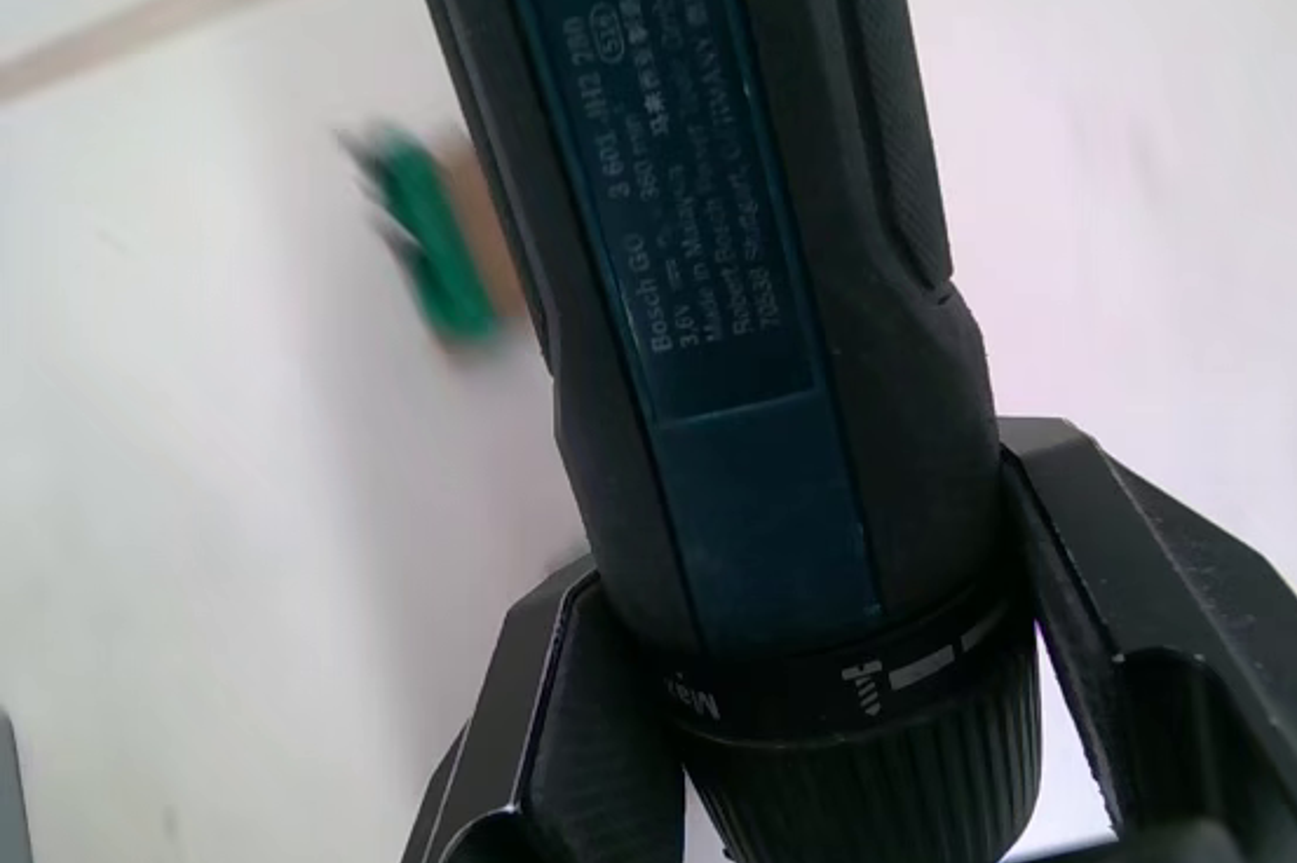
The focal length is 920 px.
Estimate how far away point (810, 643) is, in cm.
6.9
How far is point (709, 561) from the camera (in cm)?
6.8
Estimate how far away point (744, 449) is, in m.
0.06
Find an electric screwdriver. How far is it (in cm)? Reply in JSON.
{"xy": [690, 90], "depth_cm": 5.8}
